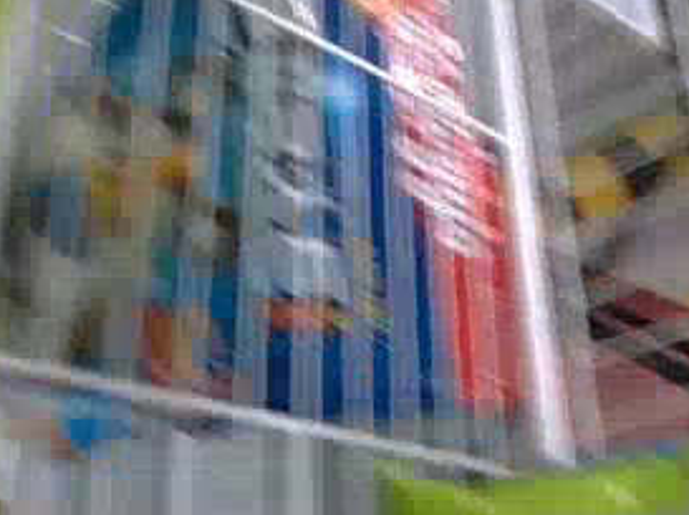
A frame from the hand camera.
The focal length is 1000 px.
sensor-to-pixel 248,236 distance (mm) ... 433
distance between pixel 104,162 and pixel 536,309 (mm) ... 209
range pixel 243,291 to pixel 142,135 (mm) ... 93
